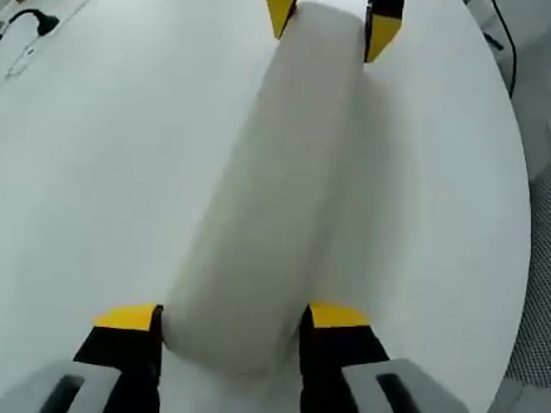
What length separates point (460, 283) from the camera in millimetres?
138

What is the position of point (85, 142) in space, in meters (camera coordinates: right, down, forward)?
(-0.139, -0.046, 0.154)

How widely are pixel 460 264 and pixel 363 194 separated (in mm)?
86

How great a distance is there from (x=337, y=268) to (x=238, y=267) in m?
0.07

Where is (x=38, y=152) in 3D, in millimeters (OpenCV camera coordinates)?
(-196, -41, 150)

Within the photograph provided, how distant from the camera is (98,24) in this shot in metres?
0.20

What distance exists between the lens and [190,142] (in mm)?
157

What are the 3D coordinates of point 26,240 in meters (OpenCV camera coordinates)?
(-0.180, 0.031, 0.129)

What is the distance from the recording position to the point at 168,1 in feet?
0.69

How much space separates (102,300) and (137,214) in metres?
0.06

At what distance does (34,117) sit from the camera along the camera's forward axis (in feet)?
0.53

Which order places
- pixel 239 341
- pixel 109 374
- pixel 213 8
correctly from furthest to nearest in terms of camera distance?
pixel 213 8
pixel 239 341
pixel 109 374

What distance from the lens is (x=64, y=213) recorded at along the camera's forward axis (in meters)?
0.14

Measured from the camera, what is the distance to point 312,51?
0.412ft

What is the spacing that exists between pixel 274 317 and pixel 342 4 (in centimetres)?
29.1

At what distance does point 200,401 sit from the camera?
0.11 meters

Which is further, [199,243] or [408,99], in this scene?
[408,99]

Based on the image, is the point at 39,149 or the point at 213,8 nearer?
the point at 39,149

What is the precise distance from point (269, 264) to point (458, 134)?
0.610 ft

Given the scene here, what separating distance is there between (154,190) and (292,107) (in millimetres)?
94

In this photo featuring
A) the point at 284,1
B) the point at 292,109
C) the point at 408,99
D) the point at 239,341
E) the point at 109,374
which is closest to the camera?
the point at 109,374

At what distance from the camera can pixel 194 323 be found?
0.09 m

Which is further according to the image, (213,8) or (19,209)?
(213,8)
